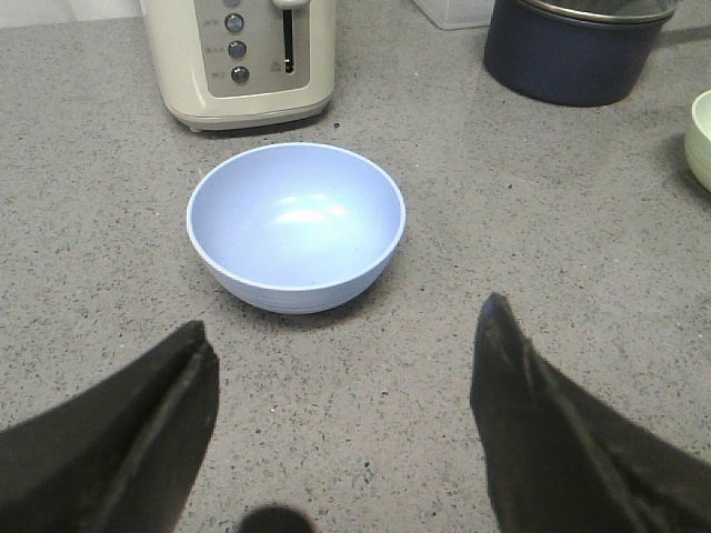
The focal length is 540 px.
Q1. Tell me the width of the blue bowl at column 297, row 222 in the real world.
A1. Around 128 millimeters

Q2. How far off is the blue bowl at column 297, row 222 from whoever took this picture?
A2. Around 392 millimeters

